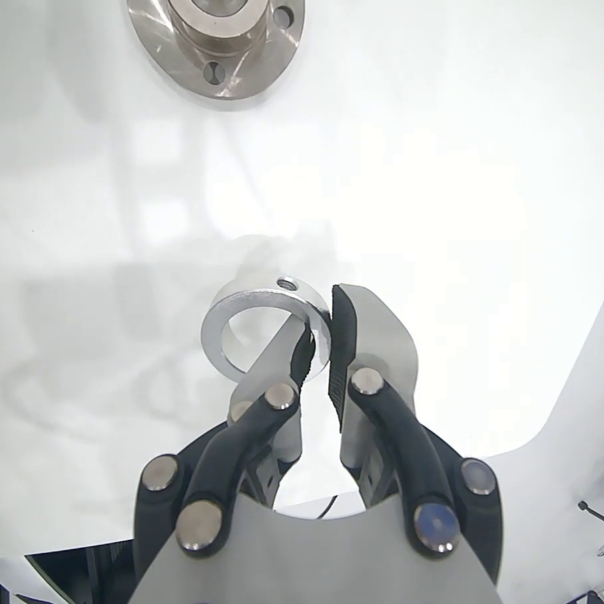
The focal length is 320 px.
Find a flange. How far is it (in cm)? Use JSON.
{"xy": [235, 51], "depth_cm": 10.4}
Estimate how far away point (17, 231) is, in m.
0.119
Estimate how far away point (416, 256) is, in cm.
17.1
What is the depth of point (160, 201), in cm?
12.8
